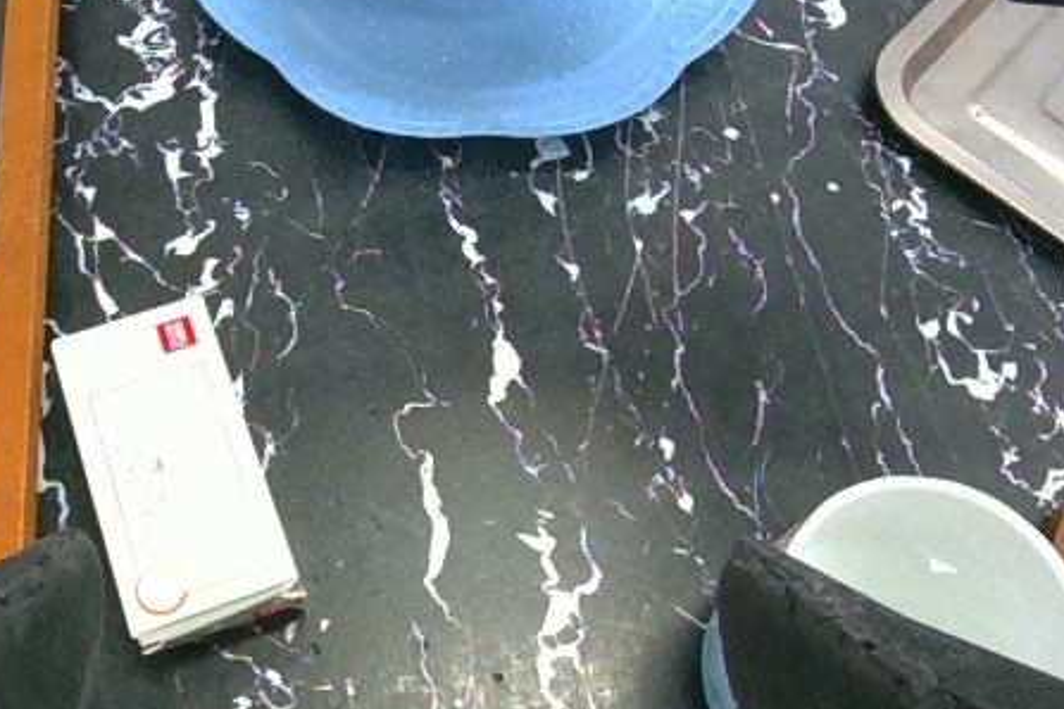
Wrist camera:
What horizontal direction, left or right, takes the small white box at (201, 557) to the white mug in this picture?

right

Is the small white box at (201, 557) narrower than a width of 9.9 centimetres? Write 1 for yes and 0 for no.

1

